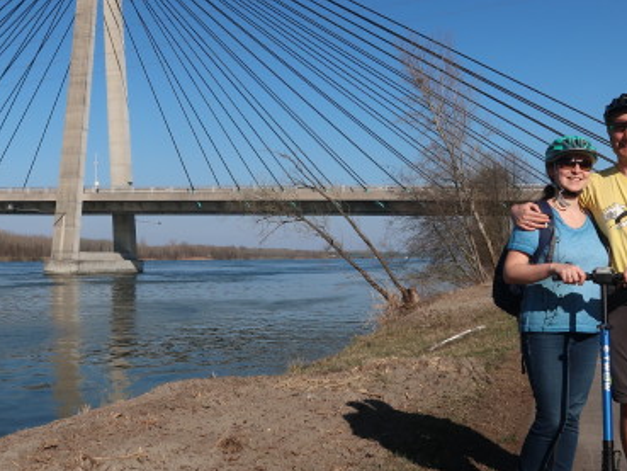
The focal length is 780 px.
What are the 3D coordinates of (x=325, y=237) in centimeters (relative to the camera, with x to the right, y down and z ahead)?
(26, 3, 1757)

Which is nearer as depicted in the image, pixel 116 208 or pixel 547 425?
pixel 547 425

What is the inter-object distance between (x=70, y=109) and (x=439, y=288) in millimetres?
21395

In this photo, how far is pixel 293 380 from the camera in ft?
24.4

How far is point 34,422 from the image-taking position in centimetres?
932

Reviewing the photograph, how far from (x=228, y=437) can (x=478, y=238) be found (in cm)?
1990

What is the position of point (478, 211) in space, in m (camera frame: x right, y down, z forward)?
(4.97, -0.73, 23.72)

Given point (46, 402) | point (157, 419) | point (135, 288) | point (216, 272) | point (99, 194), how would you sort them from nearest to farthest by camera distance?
point (157, 419) → point (46, 402) → point (135, 288) → point (99, 194) → point (216, 272)

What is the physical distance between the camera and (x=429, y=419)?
5.42m

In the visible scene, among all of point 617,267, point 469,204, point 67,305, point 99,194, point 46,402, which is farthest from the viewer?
point 99,194

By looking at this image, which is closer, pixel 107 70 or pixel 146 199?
pixel 107 70

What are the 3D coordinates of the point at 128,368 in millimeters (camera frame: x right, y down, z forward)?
(-3214, 2292, 13457)

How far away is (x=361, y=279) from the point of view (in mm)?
49725

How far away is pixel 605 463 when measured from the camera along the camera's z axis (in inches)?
131

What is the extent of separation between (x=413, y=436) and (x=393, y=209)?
1772 inches

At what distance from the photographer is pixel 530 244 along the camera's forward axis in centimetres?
347

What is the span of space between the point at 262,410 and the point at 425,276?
62.7ft

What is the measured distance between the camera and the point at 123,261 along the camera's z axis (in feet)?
168

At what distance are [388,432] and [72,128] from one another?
1411 inches

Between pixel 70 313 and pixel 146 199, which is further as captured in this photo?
pixel 146 199

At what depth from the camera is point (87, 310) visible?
25.5m

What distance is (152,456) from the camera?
4.45m

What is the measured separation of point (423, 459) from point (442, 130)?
17690 mm
